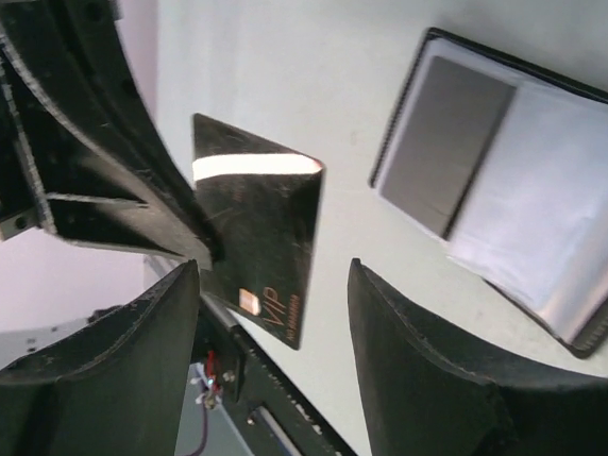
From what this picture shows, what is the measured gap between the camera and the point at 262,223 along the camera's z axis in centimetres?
16.0

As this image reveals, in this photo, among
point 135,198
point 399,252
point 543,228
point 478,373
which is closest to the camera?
point 478,373

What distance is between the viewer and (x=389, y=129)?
0.282 m

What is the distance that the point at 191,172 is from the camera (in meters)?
0.605

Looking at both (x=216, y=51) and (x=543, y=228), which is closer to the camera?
(x=543, y=228)

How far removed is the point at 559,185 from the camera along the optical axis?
20.3cm

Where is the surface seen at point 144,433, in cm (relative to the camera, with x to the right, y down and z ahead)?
(-3.1, 4.0, 8.7)

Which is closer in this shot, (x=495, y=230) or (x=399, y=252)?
(x=495, y=230)

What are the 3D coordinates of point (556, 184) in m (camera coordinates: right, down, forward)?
(0.109, -0.019, 0.204)

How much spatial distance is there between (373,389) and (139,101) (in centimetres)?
14.7

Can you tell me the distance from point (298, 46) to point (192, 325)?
30.0cm

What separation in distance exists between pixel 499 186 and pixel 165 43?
0.570 metres

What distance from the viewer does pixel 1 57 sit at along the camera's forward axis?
0.161 metres

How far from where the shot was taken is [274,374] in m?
0.461

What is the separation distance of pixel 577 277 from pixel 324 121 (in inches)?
8.35

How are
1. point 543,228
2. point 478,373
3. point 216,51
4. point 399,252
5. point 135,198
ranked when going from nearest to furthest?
point 478,373
point 135,198
point 543,228
point 399,252
point 216,51

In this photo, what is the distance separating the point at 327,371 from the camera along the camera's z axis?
1.271ft

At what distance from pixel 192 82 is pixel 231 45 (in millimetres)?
117

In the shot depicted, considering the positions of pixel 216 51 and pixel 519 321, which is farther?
pixel 216 51

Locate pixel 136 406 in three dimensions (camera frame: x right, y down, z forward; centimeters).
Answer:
(-3.0, 3.2, 8.1)

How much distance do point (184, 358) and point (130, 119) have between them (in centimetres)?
10.5

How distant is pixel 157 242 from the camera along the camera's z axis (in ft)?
0.617

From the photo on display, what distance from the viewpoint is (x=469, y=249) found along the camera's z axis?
0.243m
